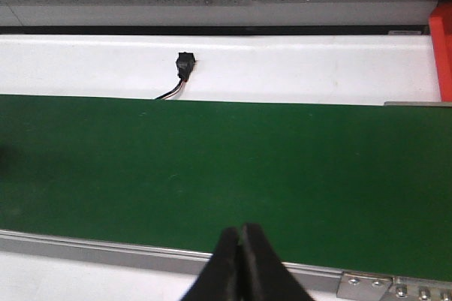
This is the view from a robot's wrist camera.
**Tell me how to nudge the arm so it's aiming right at the small black connector @ (185, 61). In m, please. No need to be exact.**
0.07 m left, 0.02 m up

**How far does the hand need to go straight ahead to be even with the small black connector @ (185, 61), in m? No need to be exact.**
0.39 m

